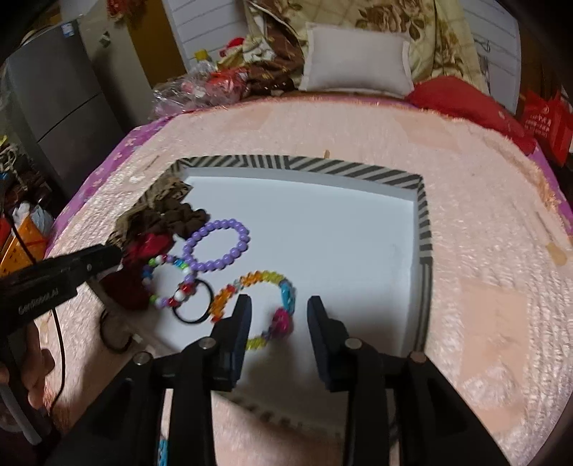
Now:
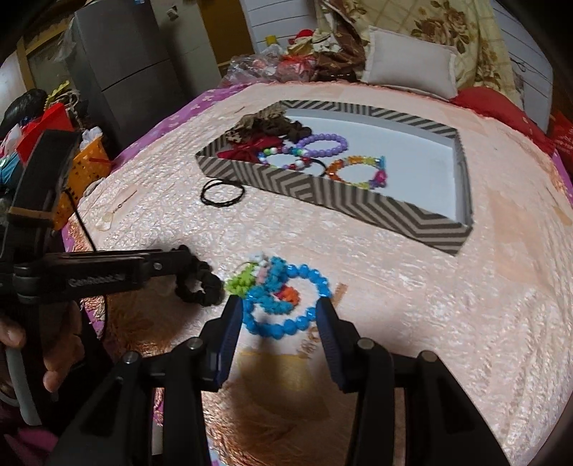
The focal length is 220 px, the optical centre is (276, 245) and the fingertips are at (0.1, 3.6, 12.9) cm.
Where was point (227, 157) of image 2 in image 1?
[107, 286]
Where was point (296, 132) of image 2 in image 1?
[183, 226]
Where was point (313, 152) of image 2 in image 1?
[199, 267]
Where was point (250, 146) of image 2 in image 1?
[133, 257]
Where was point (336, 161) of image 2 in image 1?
[223, 288]
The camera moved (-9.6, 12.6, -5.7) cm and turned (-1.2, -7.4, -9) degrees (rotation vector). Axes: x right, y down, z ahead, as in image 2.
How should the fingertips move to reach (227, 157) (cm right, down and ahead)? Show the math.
Match in image 1: (107, 286)
Lens distortion: too large to triangulate
Estimated depth ≈ 26.3 cm
Right of the camera ≈ -6.4 cm
Down from the camera ≈ -11.3 cm
Offset = (right, down, depth) − fingertips = (-6.4, -11.3, 26.3) − (0.1, 3.6, 12.9) = (-6.5, -14.9, 13.4) cm
Between the fingers? no
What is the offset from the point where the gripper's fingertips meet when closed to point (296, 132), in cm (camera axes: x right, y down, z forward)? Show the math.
Match in image 1: (183, 226)
Lens distortion: too large to triangulate
Estimated depth ≈ 28.9 cm
Right of the camera ≈ 2.8 cm
Down from the camera ≈ -16.3 cm
Offset = (right, down, depth) − fingertips = (2.8, -16.3, 28.9) − (0.1, 3.6, 12.9) = (2.7, -19.9, 16.0) cm
Between the fingers? no
